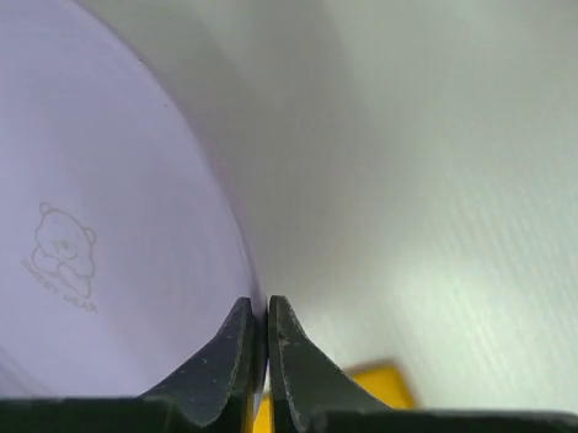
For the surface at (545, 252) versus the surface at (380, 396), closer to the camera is the surface at (545, 252).
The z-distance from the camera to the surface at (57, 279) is 19.1 cm.
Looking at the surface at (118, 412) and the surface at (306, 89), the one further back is the surface at (306, 89).
